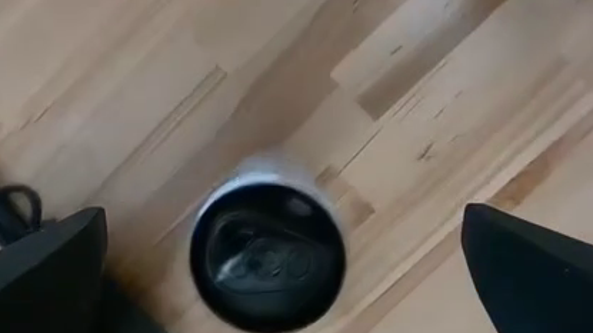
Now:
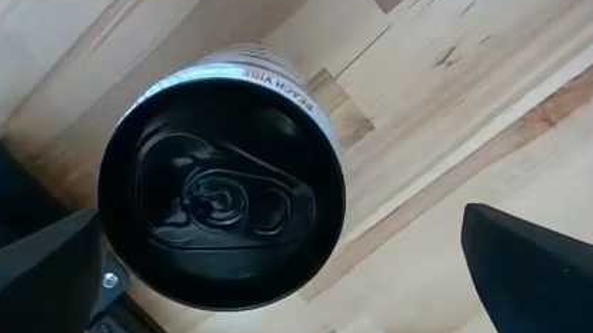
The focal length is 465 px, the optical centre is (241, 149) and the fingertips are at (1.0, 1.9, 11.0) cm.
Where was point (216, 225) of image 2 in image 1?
[265, 276]
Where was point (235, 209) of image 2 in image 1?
[276, 264]
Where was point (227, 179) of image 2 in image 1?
[271, 244]
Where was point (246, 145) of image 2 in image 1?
[281, 221]
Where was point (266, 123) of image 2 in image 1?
[292, 205]
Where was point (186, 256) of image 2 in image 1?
[246, 298]
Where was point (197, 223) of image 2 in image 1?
[252, 275]
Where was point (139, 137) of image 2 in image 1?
[213, 221]
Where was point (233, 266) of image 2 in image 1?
[277, 303]
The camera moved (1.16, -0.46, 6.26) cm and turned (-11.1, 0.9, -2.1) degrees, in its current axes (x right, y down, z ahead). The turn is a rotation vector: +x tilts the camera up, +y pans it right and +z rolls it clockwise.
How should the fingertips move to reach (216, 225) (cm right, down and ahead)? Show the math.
Match in image 1: (265, 276)
Lens distortion: small
With the camera's turn undone = (265, 276) rotated by (11.1, -0.9, 2.1) degrees = (254, 184)
Shift in y = 184 - 225 = -41 px
Pixels from centre = 184 - 149 = 35 px
Depth = (focal length × move down - pixels from centre × move ahead) / shift = (465 × (-0.46) - 35 × 6.26) / (-41) = (-213.9 - 219.1) / (-41) = -433 / (-41) = 10.6 cm
Right of the camera = (x - centre x) × depth / focal length = (216 - 241) × 10.6 / 465 = -0.6 cm
Down from the camera = (y - centre y) × depth / focal length = (225 - 149) × 10.6 / 465 = 1.7 cm
Offset = (right, down, depth) - fingertips = (-0.6, 1.7, 10.6) - (1.0, 1.9, 11.0) = (-1.6, -0.2, -0.4) cm
Would closing now pinch that exact spot? yes
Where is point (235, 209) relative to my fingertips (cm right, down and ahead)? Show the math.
Match in image 1: (276, 264)
Lens distortion: small
With the camera's turn undone = (276, 264) rotated by (11.1, -0.9, 2.1) degrees = (265, 173)
Shift in y = 173 - 209 = -36 px
Pixels from centre = 173 - 149 = 24 px
Depth = (focal length × move down - pixels from centre × move ahead) / shift = (465 × (-0.46) - 24 × 6.26) / (-36) = (-213.9 - 150.24) / (-36) = -364.14 / (-36) = 10.1 cm
Right of the camera = (x - centre x) × depth / focal length = (235 - 241) × 10.1 / 465 = -0.1 cm
Down from the camera = (y - centre y) × depth / focal length = (209 - 149) × 10.1 / 465 = 1.3 cm
Offset = (right, down, depth) - fingertips = (-0.1, 1.3, 10.1) - (1.0, 1.9, 11.0) = (-1.1, -0.6, -0.9) cm
Would closing now pinch that exact spot? yes
